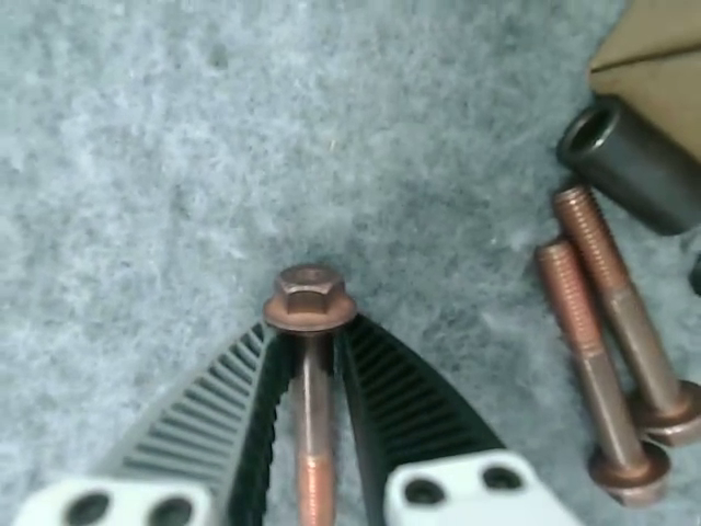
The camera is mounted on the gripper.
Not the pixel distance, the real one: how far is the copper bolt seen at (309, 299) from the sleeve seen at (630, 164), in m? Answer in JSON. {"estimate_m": 0.078}
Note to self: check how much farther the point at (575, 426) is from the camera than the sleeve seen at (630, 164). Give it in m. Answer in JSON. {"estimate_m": 0.021}
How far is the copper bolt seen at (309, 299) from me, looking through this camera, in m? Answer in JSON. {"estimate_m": 0.107}
